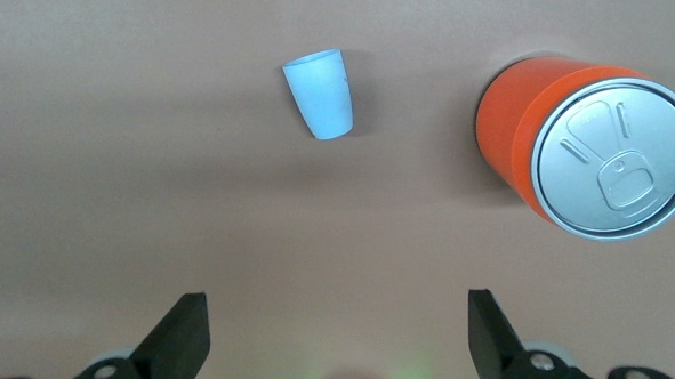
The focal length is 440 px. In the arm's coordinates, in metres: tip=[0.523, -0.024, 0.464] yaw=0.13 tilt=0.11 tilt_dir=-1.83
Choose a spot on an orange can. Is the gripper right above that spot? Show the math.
Orange can: at (595, 143)
Going straight down, the gripper lands at: (371, 106)
Error right in the image: about 0.219 m
Error up in the image: about -0.006 m
Image right, in the arm's axes = (cos(yaw), sin(yaw)) = (cos(0.13), sin(0.13)) = (0.992, 0.130)
Image up, in the arm's axes = (-sin(yaw), cos(yaw)) = (-0.130, 0.992)
Move = error right * image right + error up * image up = 0.219 * (0.992, 0.130) + (-0.006) * (-0.130, 0.992) = (0.218, 0.023) m
New position = tip + move = (0.523, -0.024) + (0.218, 0.023) = (0.741, -0.001) m
Length of the move = sqrt(0.218^2 + 0.023^2) = 0.219 m
Lined up (within 0.02 m)? 0.219 >= 0.02, so no
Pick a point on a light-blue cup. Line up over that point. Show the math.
Light-blue cup: at (315, 77)
Going straight down, the gripper lands at: (371, 106)
Error right in the image: about -0.064 m
Error up in the image: about 0.049 m
Image right, in the arm's axes = (cos(yaw), sin(yaw)) = (cos(0.13), sin(0.13)) = (0.992, 0.130)
Image up, in the arm's axes = (-sin(yaw), cos(yaw)) = (-0.130, 0.992)
Move = error right * image right + error up * image up = -0.064 * (0.992, 0.130) + 0.049 * (-0.130, 0.992) = (-0.070, 0.040) m
New position = tip + move = (0.523, -0.024) + (-0.070, 0.040) = (0.453, 0.016) m
Length of the move = sqrt((-0.070)^2 + 0.040^2) = 0.081 m
Lined up already (within 0.02 m)? 0.081 >= 0.02, so no
